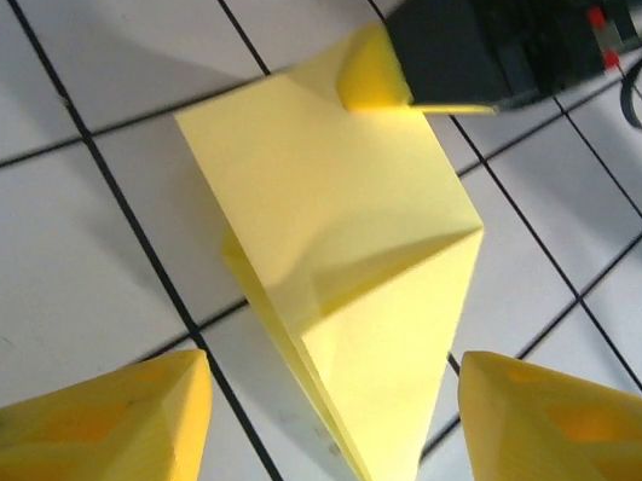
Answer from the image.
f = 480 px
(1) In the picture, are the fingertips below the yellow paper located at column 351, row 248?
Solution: Yes.
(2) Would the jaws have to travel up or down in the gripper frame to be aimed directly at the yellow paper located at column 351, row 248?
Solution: Down.
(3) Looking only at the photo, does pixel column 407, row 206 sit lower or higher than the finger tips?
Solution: Higher.
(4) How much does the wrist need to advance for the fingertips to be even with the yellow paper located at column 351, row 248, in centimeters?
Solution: 10.5 cm.
